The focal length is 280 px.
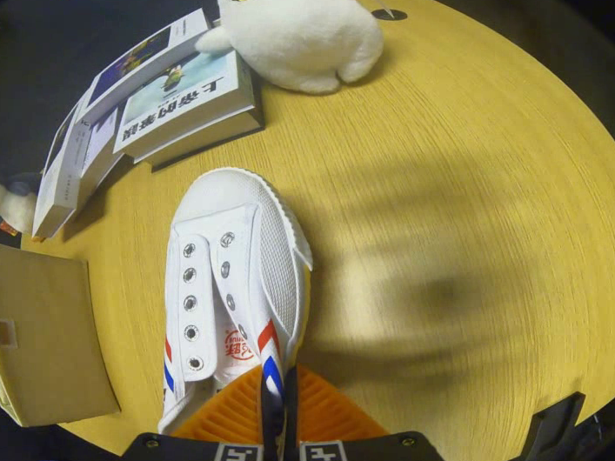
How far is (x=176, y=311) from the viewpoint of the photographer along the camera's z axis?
0.139 meters

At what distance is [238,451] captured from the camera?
5.6 cm

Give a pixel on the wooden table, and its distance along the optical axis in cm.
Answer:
(498, 192), 20.6 cm

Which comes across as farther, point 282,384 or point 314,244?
point 314,244

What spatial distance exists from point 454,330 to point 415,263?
70mm

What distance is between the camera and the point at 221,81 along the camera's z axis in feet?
0.761

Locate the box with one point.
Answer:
(42, 331)

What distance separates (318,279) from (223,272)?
0.352 ft

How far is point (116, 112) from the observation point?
0.295m

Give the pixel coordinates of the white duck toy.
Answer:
(294,27)

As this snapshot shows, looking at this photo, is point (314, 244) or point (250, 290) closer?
point (250, 290)

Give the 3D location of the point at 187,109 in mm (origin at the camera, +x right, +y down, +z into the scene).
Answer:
(-111, -137, 234)

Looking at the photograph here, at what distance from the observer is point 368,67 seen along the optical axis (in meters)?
0.244

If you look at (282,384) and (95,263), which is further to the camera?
(95,263)

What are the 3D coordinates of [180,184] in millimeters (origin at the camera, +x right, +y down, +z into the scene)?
(-146, -64, 306)

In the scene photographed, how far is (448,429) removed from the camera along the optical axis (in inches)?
6.36

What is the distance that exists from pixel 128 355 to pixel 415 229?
35.8 cm

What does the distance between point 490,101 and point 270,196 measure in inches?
10.63

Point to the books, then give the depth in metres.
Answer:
(155, 110), 0.254 metres

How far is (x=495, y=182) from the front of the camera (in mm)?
209

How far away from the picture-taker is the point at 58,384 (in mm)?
189

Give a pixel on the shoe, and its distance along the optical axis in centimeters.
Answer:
(233, 279), 13.4 centimeters
